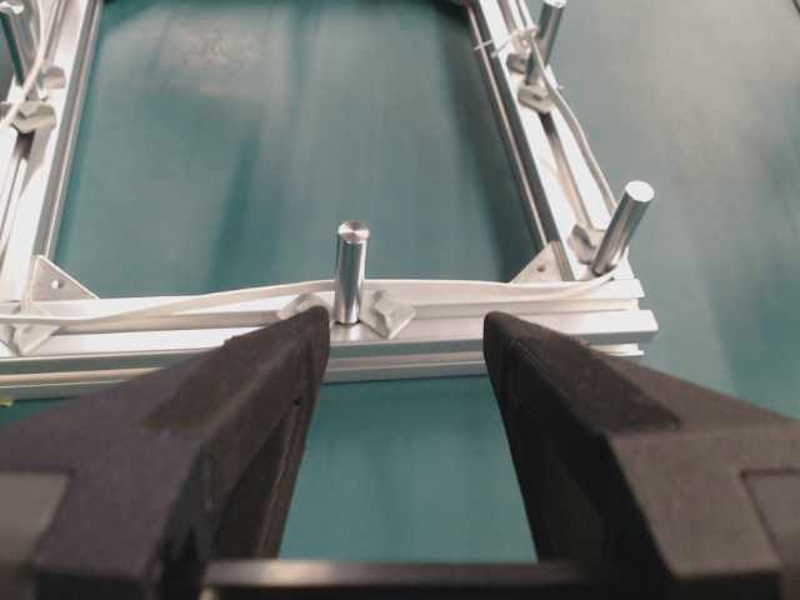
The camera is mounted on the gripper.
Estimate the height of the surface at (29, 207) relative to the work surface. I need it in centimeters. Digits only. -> 2.3
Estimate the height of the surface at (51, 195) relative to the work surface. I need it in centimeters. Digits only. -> 1.6
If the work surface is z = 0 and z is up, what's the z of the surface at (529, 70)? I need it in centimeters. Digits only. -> 3.7
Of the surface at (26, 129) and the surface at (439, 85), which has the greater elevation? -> surface at (26, 129)
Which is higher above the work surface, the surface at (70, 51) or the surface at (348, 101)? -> surface at (70, 51)
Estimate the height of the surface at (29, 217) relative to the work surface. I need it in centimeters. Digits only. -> 2.3
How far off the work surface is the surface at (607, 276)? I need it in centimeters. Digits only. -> 2.9
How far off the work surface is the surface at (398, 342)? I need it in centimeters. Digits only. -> 2.5
